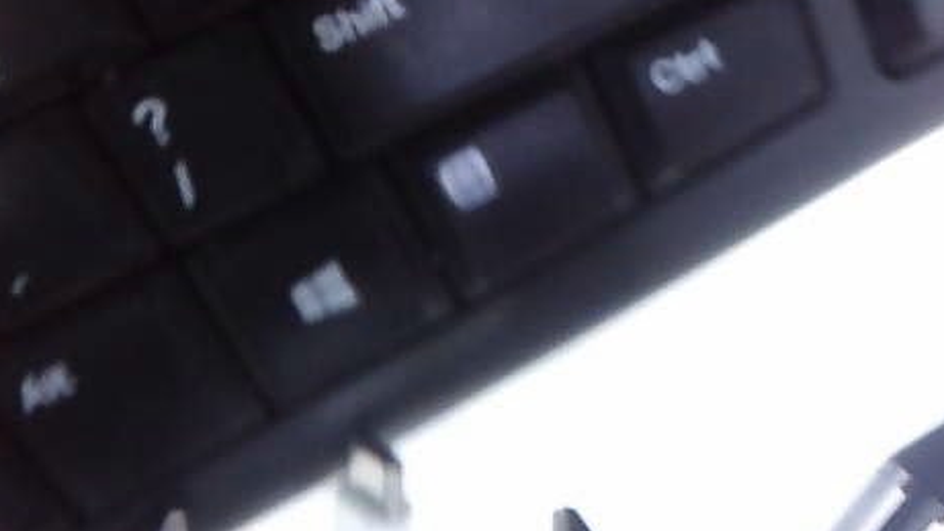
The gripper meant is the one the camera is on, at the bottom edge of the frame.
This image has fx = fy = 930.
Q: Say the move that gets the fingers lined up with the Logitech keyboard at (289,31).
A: Left 0.3 in, up 1.8 in
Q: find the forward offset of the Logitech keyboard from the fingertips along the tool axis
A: Around 0.7 in
